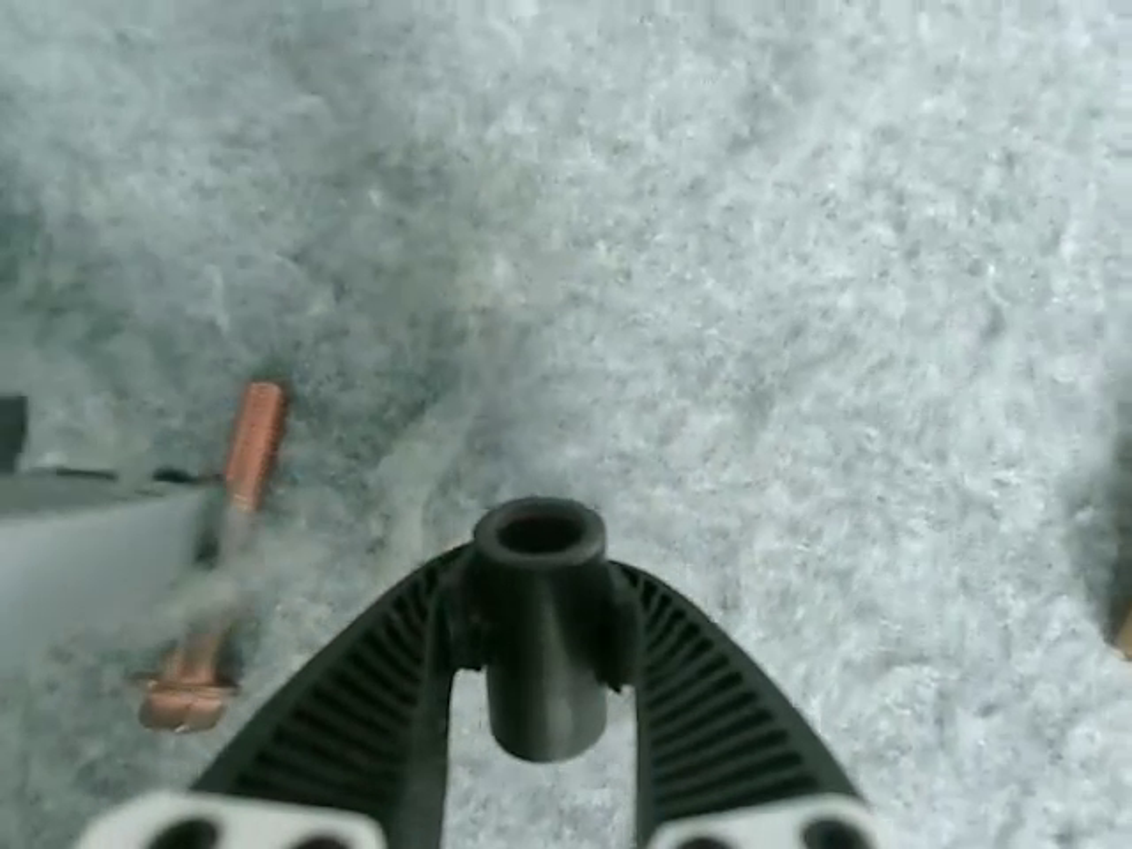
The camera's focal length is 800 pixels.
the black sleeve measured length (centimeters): 4.0
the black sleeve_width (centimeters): 2.6
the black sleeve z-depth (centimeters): 11.4
